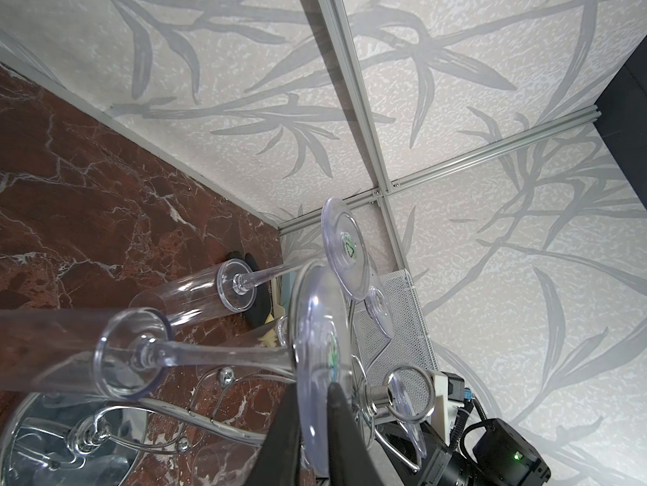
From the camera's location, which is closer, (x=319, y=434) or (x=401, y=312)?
(x=319, y=434)

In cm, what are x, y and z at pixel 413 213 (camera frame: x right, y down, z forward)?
(28.2, -8.7, 87.4)

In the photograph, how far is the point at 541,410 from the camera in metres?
0.668

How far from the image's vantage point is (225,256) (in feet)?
2.039

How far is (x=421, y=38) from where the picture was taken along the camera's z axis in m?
0.467

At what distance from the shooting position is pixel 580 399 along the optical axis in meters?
0.650

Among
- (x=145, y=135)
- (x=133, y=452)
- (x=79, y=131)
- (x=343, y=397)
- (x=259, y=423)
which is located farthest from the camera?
(x=259, y=423)

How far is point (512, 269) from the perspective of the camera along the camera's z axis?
752 millimetres

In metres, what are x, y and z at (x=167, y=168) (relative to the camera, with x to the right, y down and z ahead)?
(-0.306, -0.136, 0.521)

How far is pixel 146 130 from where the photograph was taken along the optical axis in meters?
0.498

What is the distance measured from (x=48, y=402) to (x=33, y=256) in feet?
0.485

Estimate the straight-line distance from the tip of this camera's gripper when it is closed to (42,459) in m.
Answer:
0.330

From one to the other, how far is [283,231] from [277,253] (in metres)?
0.135

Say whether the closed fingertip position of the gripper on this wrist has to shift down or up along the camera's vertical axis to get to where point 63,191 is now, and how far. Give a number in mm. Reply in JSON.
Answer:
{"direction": "up", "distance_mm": 113}

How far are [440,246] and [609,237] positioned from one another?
1.247 feet

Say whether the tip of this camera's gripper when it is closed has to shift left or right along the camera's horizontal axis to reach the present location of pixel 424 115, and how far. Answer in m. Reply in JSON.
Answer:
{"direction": "right", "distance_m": 0.239}

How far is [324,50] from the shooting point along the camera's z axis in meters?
0.447

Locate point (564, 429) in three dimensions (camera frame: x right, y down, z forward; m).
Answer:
(0.554, 0.400, 0.647)

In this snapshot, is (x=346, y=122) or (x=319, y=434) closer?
(x=319, y=434)

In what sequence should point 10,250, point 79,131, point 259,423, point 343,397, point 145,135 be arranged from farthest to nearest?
point 259,423 → point 145,135 → point 79,131 → point 10,250 → point 343,397

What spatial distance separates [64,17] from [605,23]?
87.2cm

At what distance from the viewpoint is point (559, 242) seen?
2.398ft

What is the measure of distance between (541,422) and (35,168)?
1048 mm

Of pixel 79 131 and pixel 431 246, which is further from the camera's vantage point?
pixel 431 246

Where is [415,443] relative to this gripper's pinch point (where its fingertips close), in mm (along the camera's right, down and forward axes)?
(121, 188, 259)

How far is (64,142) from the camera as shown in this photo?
356 mm

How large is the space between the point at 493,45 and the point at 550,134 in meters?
0.420
